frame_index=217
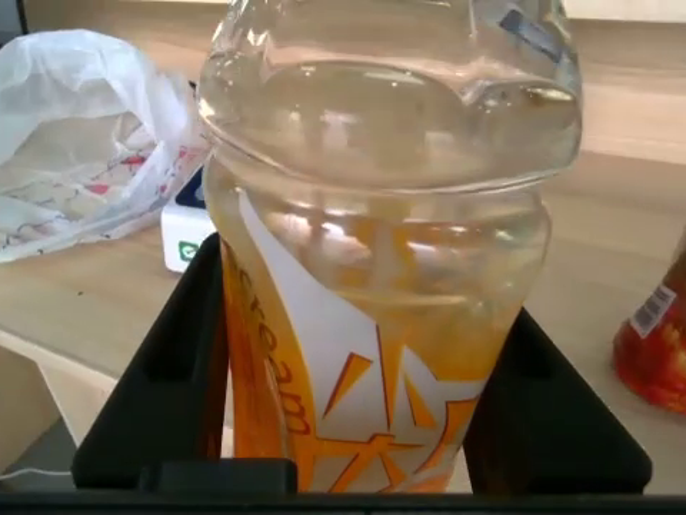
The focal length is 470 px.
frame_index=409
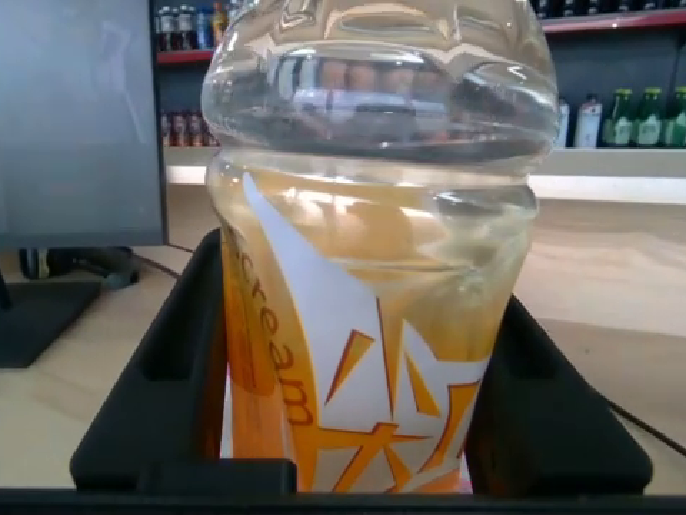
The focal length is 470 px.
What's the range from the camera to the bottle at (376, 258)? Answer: Estimated at 7.3 centimeters.
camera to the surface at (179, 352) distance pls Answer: The depth is 8.4 centimeters.
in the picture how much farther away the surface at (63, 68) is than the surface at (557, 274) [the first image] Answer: About 14.5 centimeters.
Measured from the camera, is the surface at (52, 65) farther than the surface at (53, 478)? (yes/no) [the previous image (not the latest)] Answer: no
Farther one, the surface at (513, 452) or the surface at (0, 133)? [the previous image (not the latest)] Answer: That's the surface at (0, 133).
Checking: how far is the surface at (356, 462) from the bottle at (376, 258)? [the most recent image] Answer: Around 3.9 centimeters.
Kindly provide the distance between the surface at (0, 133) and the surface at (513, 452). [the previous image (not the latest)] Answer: ~64.1 centimeters
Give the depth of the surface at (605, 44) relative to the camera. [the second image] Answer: About 160.6 centimeters.
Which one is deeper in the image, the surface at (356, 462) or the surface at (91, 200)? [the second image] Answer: The surface at (91, 200) is the more distant one.
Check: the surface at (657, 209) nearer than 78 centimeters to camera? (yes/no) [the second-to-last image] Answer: yes
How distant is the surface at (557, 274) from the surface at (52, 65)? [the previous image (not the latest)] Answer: About 60.1 centimeters.
